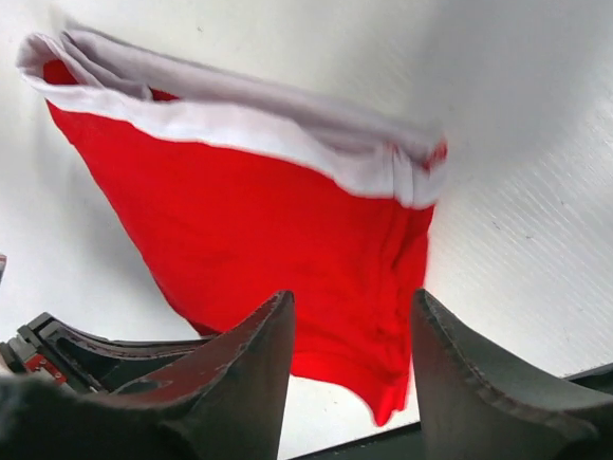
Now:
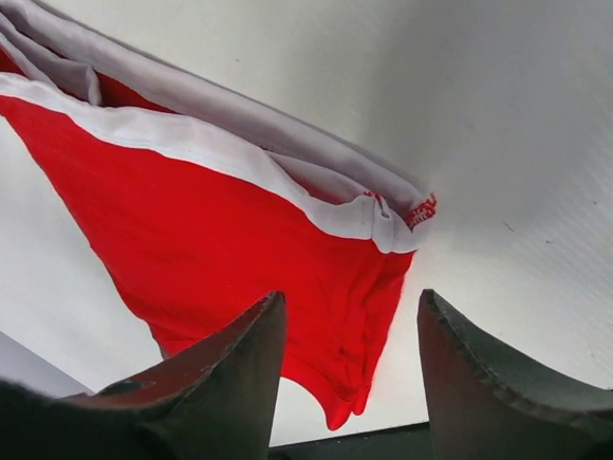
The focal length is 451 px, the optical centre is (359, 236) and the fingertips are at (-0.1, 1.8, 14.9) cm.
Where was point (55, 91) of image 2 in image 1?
[121, 95]
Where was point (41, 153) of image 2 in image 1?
[102, 173]
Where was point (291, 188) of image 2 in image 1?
[319, 156]
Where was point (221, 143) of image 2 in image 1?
[258, 123]
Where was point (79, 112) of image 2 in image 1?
[139, 111]
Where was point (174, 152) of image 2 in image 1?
[218, 139]
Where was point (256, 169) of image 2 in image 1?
[288, 143]
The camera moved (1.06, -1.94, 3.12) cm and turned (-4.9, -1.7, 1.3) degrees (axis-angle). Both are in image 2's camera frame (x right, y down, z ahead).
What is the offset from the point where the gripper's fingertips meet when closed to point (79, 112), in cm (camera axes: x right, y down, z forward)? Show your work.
Match in image 1: (139, 111)
Lens distortion: small
Corrected for the turn = (139, 111) rotated by (4.9, 1.7, -1.3) degrees = (146, 75)
Parallax in x = 146 − 79 = 67 px
Pixels from centre = 146 − 359 = -213 px
Depth = (focal length × move right − pixels from centre × move ahead) ÷ parallax = (451 × 1.06 − (-213) × 3.12) ÷ 67 = (478.06 − (-664.56)) ÷ 67 = 1142.62 ÷ 67 = 17.1 cm
Right of the camera = (x − centre x) × depth ÷ focal length = (79 − 359) × 17.1 ÷ 451 = -10.6 cm
Down from the camera = (y − centre y) × depth ÷ focal length = (112 − 236) × 17.1 ÷ 451 = -4.7 cm
Offset = (right, down, depth) − fingertips = (-10.6, -4.7, 17.1) − (-0.1, 1.8, 14.9) = (-10.5, -6.5, 2.2) cm
Between the fingers? no
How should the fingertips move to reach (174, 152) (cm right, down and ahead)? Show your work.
Match in image 1: (218, 139)
Lens distortion: small
Corrected for the turn = (218, 139) rotated by (4.9, 1.7, -1.3) degrees = (227, 102)
Parallax in x = 227 − 174 = 53 px
Pixels from centre = 227 − 359 = -132 px
Depth = (focal length × move right − pixels from centre × move ahead) ÷ parallax = (451 × 1.06 − (-132) × 3.12) ÷ 53 = (478.06 − (-411.84)) ÷ 53 = 889.9 ÷ 53 = 16.8 cm
Right of the camera = (x − centre x) × depth ÷ focal length = (174 − 359) × 16.8 ÷ 451 = -6.9 cm
Down from the camera = (y − centre y) × depth ÷ focal length = (152 − 236) × 16.8 ÷ 451 = -3.1 cm
Offset = (right, down, depth) − fingertips = (-6.9, -3.1, 16.8) − (-0.1, 1.8, 14.9) = (-6.8, -4.9, 1.9) cm
Between the fingers? no
